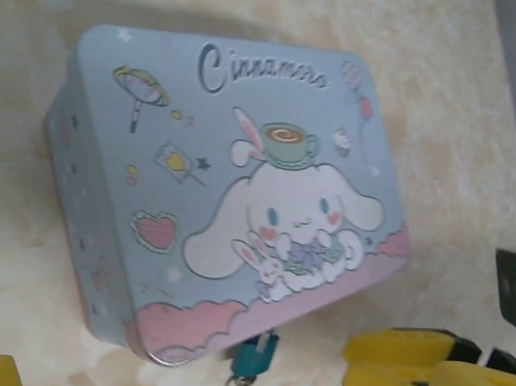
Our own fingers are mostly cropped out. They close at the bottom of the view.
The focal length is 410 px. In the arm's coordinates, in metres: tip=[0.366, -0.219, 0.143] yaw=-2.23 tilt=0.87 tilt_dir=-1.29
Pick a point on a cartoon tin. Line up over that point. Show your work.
Cartoon tin: at (239, 186)
Going straight down, the gripper lands at: (70, 345)
Offset right in the image ≈ 0.044 m
Offset up in the image ≈ 0.069 m
Image right, in the arm's axes = (cos(yaw), sin(yaw)) = (cos(-2.23), sin(-2.23)) = (-0.612, -0.790)
Image up, in the arm's axes = (-sin(yaw), cos(yaw)) = (0.790, -0.612)
Move = offset right × image right + offset up × image up = 0.044 × (-0.612, -0.790) + 0.069 × (0.790, -0.612) = (0.028, -0.077) m
Target = tip + move = (0.366, -0.219) + (0.028, -0.077) = (0.394, -0.296) m
Distance to move = √(0.028² + (-0.077)²) = 0.082 m
Lined up already (within 0.02 m)? 0.082 ≥ 0.02, so no
